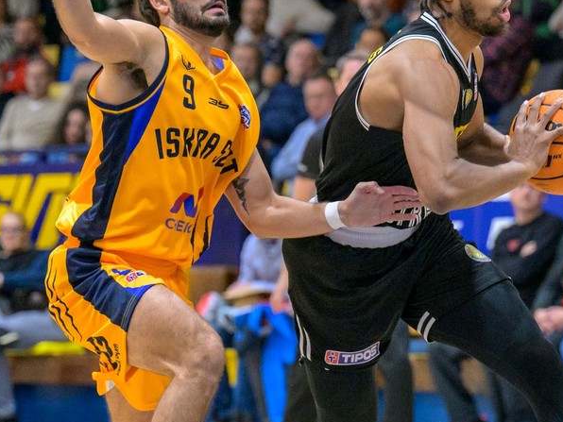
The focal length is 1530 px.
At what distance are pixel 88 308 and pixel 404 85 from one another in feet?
3.58

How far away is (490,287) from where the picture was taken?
4.48 metres

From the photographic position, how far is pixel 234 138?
456 centimetres

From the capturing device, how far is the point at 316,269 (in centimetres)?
463

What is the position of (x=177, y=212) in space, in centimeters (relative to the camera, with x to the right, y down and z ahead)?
(-30, 1, 444)

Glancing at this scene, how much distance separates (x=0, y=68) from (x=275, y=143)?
3731 millimetres

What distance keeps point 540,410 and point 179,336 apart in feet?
3.44

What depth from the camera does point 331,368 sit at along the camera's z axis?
4600 millimetres

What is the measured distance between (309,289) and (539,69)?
5.54m

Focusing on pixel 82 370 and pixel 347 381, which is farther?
pixel 82 370

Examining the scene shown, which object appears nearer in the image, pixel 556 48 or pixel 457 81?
pixel 457 81

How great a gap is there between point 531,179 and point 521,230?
418cm

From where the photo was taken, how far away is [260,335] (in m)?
9.00

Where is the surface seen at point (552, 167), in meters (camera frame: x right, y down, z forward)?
(0.79, -0.13, 4.46)

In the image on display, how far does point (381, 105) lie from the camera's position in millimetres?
4404

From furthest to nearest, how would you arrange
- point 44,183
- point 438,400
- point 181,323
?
1. point 44,183
2. point 438,400
3. point 181,323

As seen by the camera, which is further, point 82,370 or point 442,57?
point 82,370

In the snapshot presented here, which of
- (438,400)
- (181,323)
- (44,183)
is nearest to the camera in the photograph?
(181,323)

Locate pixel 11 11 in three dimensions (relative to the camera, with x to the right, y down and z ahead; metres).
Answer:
(-2.52, -1.86, 14.38)

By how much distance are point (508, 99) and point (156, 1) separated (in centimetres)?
581

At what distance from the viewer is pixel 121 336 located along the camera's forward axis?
4240 millimetres

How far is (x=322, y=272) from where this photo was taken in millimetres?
4618

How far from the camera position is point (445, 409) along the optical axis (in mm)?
8711
